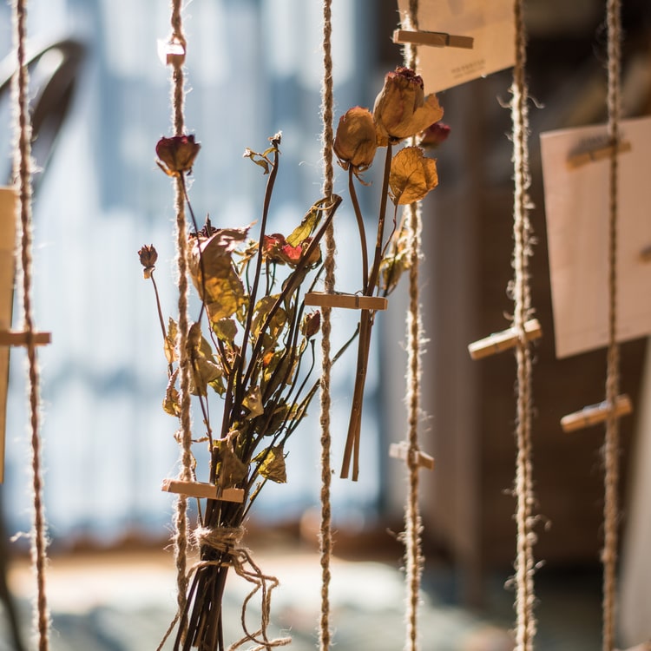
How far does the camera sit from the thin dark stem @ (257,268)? Roughly 53.9 cm from the viewpoint.
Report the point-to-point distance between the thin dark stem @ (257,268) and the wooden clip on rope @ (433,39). Best guess: 14.5 cm.
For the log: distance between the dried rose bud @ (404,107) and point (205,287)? They're about 11.7 cm apart.
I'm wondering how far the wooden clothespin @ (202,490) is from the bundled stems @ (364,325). The distance is about 10.7 cm.
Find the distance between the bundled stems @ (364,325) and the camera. Roughly 55.0 cm from the viewpoint.
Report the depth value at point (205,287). About 51.2 cm.
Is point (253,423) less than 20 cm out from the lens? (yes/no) no
